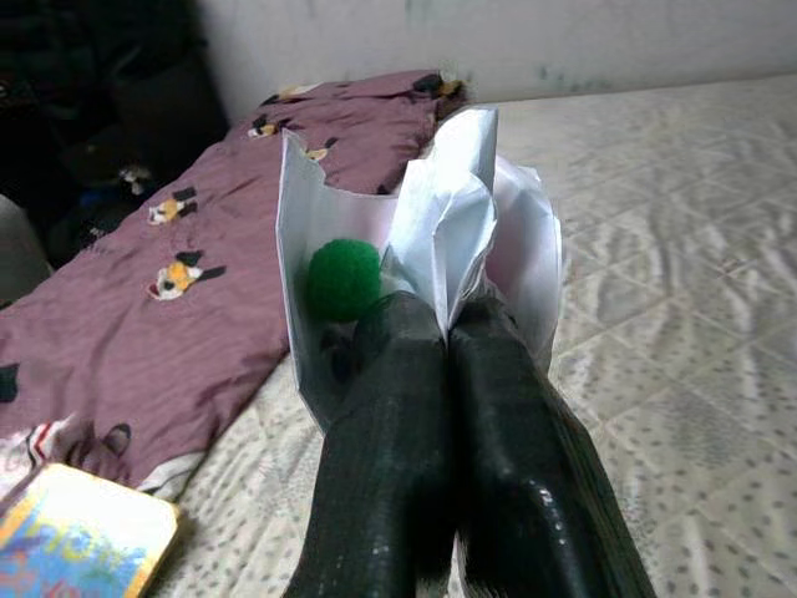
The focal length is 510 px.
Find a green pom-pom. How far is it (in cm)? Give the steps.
Location: (344, 268)
Edges: (343, 239), (343, 322)
Span in the image = 322 - 239 = 83 px
Actual span ≈ 1.6 cm
Distance from the camera = focal length × actual span / span in the image = 510 × 1.6 / 83 = 9.8 cm
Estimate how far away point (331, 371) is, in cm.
9.8
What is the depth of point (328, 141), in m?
1.24
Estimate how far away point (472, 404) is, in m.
0.07
